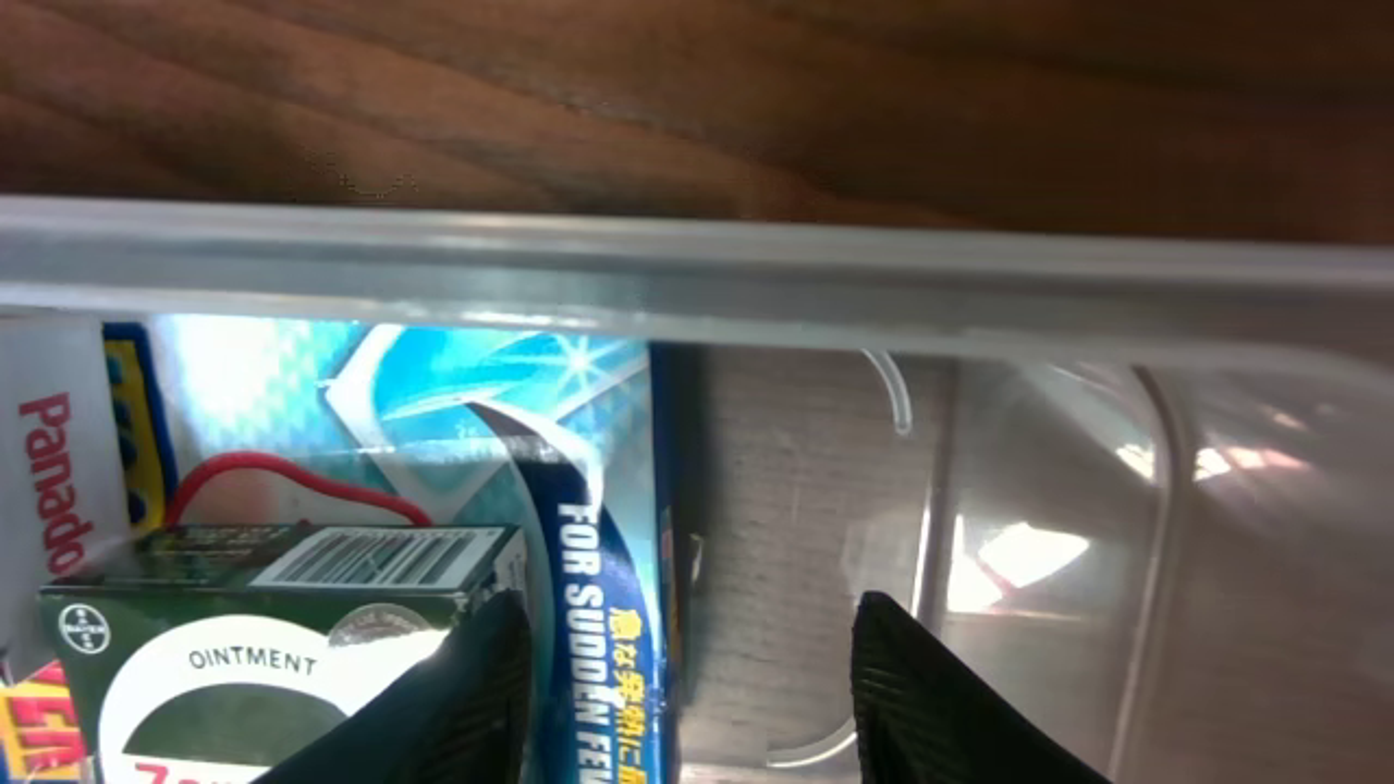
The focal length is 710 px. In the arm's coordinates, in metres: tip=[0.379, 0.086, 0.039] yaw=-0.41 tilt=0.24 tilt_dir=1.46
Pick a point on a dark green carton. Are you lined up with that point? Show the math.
Dark green carton: at (234, 630)
Spot straight below the gripper: (709, 511)
Gap right in the picture ~ -0.068 m
Gap up in the picture ~ -0.004 m
Picture right, in the arm's axes = (cos(yaw), sin(yaw)) = (cos(-0.41), sin(-0.41)) = (0.917, -0.399)
Picture up, in the arm's axes = (-sin(yaw), cos(yaw)) = (0.399, 0.917)
Move = gap right * picture right + gap up * picture up = -0.068 * (0.917, -0.399) + (-0.004) * (0.399, 0.917) = (-0.064, 0.023) m
Target = tip + move = (0.379, 0.086) + (-0.064, 0.023) = (0.315, 0.109) m
Length of the move = sqrt((-0.064)**2 + 0.023**2) = 0.068 m
Lined up (within 0.02 m)? 0.068 >= 0.02, so no
